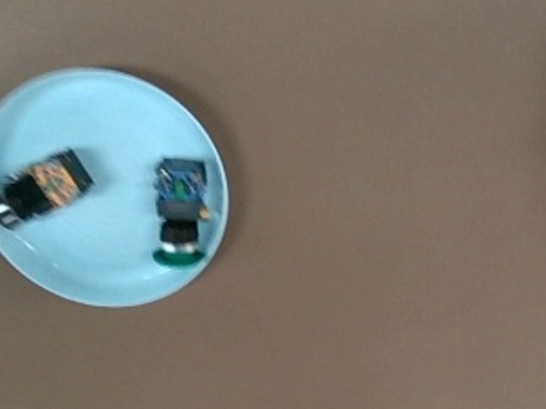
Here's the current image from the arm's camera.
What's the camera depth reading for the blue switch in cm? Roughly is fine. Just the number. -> 52
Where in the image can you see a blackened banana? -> can't see any blackened banana
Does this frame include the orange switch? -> yes
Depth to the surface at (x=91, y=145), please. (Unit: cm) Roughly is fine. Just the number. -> 54
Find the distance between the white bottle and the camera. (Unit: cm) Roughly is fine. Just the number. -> not in the image
